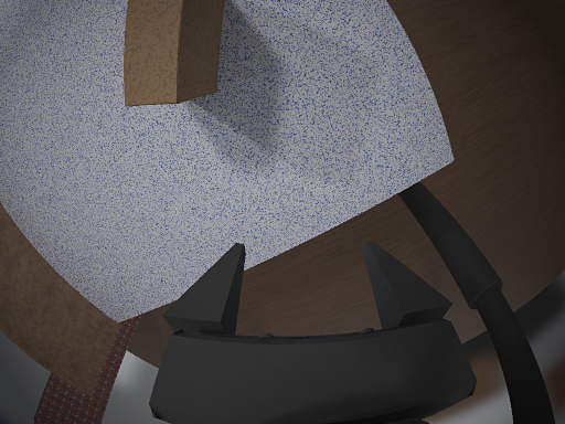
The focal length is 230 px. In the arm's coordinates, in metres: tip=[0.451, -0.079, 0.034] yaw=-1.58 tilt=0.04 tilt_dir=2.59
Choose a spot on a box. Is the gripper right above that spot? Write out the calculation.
Box: pixel (171, 50)
Going straight down, the gripper lands at: (299, 169)
Offset right in the image ≈ -0.072 m
Offset up in the image ≈ 0.109 m
Image right, in the arm's axes = (cos(yaw), sin(yaw)) = (cos(-1.58), sin(-1.58)) = (-0.009, -1.000)
Image up, in the arm's axes = (-sin(yaw), cos(yaw)) = (1.000, -0.009)
Move = offset right * image right + offset up * image up = -0.072 * (-0.009, -1.000) + 0.109 * (1.000, -0.009) = (0.110, 0.071) m
Goal = tip + move = (0.451, -0.079) + (0.110, 0.071) = (0.561, -0.008) m
Distance to move = sqrt(0.110^2 + 0.071^2) = 0.131 m
Lined up (within 0.02 m)? 0.131 >= 0.02, so no
